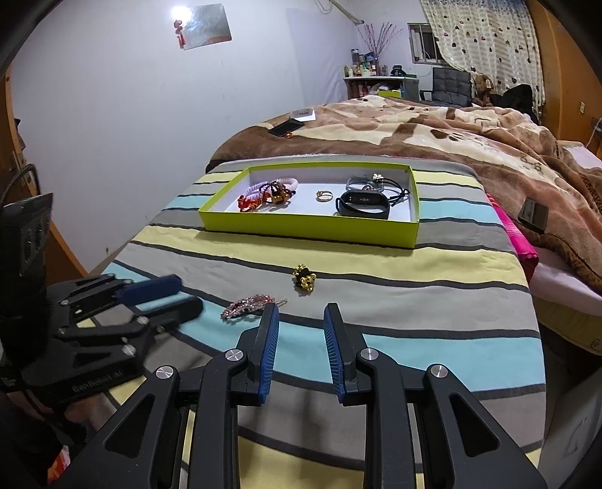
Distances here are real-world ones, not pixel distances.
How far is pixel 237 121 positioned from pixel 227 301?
1731 millimetres

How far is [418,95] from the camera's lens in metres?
1.79

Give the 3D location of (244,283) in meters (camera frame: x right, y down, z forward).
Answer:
(-0.056, 0.031, 0.229)

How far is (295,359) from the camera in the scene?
0.531 feet

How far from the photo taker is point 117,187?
1107 mm

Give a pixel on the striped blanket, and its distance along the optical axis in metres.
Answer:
(414,297), 0.179 metres

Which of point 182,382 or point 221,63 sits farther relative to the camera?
point 221,63

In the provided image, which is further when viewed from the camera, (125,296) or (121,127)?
(121,127)

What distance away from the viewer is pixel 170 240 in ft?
1.05

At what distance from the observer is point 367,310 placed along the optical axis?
18.2 centimetres

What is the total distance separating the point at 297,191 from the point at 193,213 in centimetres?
18.5

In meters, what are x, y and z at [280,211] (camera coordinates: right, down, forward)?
(-0.026, -0.057, 0.316)

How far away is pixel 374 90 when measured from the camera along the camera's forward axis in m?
2.00

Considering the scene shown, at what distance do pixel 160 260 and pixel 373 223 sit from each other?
283 millimetres

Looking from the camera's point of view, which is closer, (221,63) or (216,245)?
(216,245)

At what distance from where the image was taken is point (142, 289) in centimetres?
15.5

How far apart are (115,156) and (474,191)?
168.7 centimetres

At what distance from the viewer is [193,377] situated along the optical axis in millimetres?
70
